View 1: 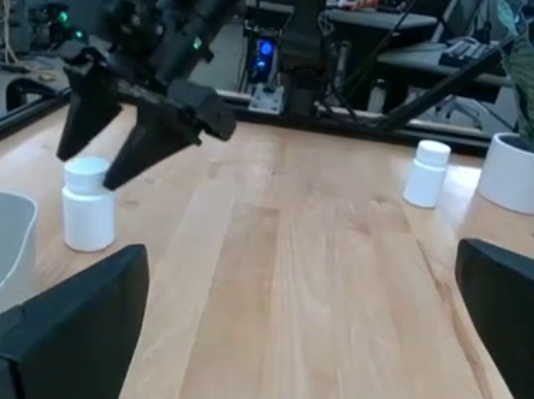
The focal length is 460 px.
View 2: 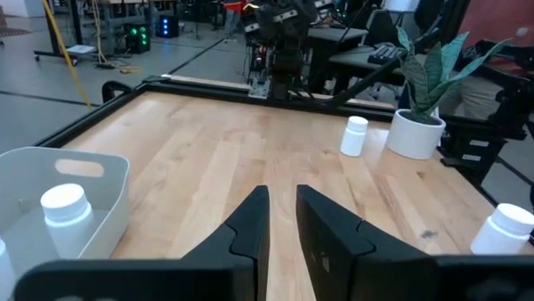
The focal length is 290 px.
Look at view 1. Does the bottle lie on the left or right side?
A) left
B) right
A)
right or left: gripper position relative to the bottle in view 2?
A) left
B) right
A)
